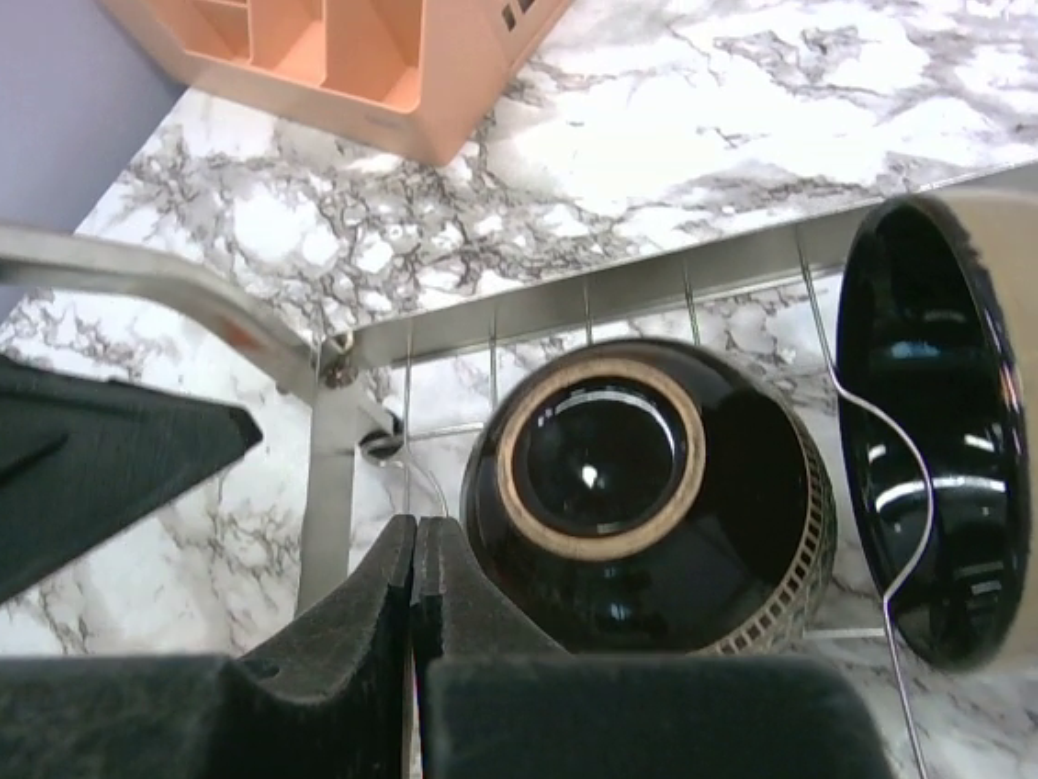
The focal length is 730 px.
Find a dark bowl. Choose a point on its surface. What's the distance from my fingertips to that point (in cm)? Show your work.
Where the fingertips would meet: at (420, 526), depth ≈ 14.9 cm
Dark bowl: at (647, 506), depth ≈ 17.4 cm
Forward = object depth - fingertip depth = 17.4 - 14.9 = 2.5 cm
Right of the fingertips ≈ 5.3 cm
Down from the fingertips ≈ -0.2 cm
Straight-line distance = sqrt(forward^2 + right^2 + down^2) = sqrt(2.5^2 + 5.3^2 + (-0.2)^2) = 5.9 cm
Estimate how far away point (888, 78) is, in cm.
31.5
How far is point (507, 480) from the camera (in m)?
0.194
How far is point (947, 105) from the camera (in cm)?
29.8
